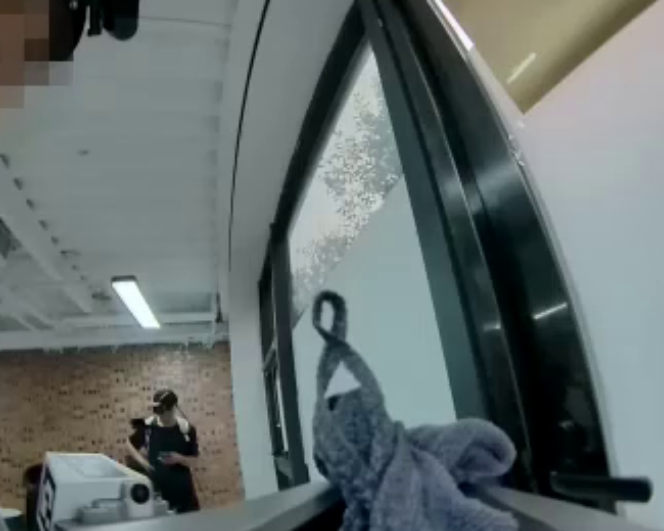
Q1. Which of the spot at pixel 217,401 or the handle near 599,487 is the shorter distance from the camera? Tell me briefly.
A1. That would be the handle near 599,487.

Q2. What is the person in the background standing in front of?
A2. The person is standing in front of a brick wall.

Q3. The point near 168,446 is how far from the camera? Tell me briefly.
A3. Depth: 205.7 cm.

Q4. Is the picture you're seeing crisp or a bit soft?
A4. A bit soft and grainy.

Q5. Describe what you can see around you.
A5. A bunched grey-blue cloth with a loop at its top is in the foreground, near a dark-framed window or glass door. Behind it is a room with a white ceiling, a lit ceiling light and a brick wall. A person in dark clothing and a cap stands in the background near some white equipment.

